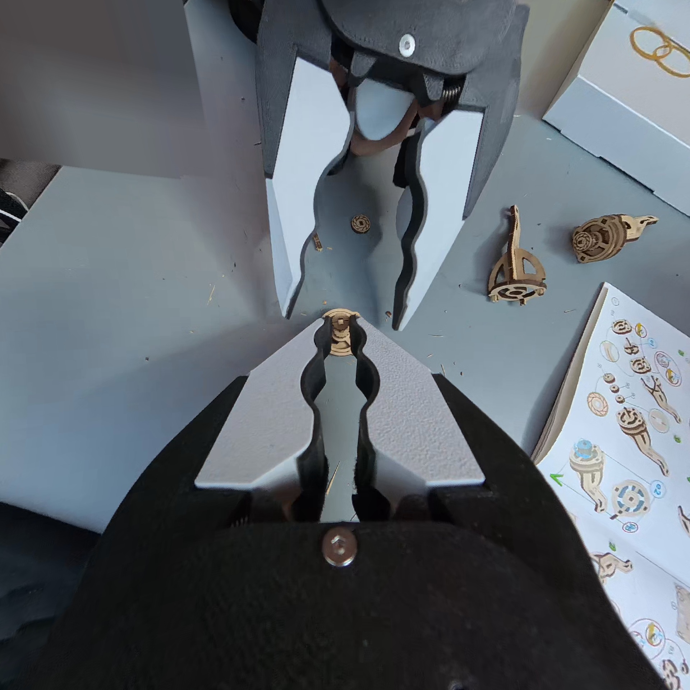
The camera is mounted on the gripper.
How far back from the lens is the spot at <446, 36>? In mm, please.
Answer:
About 104 mm
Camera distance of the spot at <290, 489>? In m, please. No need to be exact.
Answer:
About 0.07 m
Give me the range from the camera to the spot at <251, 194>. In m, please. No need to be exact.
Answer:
About 0.19 m
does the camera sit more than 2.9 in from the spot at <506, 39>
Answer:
Yes
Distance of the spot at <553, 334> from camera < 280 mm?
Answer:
Yes
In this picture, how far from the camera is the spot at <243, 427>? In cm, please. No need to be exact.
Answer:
About 8 cm
